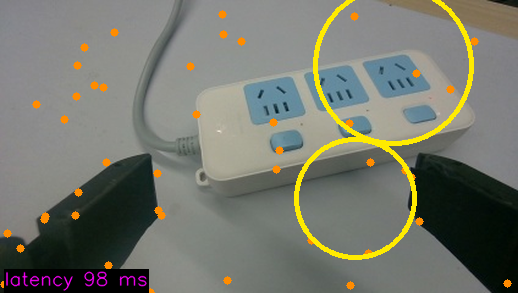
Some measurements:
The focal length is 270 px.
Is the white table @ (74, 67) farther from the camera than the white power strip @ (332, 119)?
yes

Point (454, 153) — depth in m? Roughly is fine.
0.18

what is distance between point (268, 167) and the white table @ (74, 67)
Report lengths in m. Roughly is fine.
0.22

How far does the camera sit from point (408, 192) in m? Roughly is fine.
0.17

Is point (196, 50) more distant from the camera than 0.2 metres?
yes

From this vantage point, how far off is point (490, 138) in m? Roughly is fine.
0.18

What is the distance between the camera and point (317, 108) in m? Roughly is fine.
0.17

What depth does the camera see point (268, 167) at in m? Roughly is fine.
0.15

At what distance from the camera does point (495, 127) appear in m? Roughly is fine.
0.19

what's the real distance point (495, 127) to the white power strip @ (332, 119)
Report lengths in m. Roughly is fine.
0.13

